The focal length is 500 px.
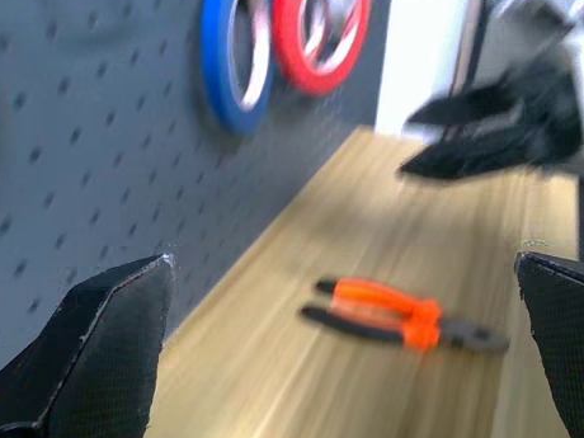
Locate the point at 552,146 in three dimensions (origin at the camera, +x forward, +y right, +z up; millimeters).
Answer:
(304, 159, 44)

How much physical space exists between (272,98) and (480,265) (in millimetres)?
243

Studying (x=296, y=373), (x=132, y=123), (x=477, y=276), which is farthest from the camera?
(x=477, y=276)

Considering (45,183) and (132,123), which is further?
(132,123)

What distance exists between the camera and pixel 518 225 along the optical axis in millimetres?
525

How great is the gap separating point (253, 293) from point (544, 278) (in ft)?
1.104

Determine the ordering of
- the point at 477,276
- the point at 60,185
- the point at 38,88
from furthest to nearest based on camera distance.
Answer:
the point at 477,276 > the point at 60,185 > the point at 38,88

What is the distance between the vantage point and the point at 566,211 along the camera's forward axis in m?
0.558

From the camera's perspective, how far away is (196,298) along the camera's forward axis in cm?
39.5

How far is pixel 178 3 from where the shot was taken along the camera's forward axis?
283 millimetres

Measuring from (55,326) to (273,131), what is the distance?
0.384m

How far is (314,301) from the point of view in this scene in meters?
0.410

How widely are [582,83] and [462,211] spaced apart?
258 mm

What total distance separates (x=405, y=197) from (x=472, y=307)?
17.3 cm

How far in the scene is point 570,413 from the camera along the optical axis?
82mm

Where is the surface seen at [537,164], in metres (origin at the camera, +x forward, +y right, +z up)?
(0.311, 0.154, 0.034)

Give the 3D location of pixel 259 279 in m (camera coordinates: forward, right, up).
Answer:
(0.427, -0.028, -0.052)

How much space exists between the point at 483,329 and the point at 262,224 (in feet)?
0.706

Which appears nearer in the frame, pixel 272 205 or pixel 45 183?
pixel 45 183

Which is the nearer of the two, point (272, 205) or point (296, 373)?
point (296, 373)

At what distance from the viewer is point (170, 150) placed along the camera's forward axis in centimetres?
31.4

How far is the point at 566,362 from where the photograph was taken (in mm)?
83

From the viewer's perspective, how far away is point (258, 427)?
12.37 inches
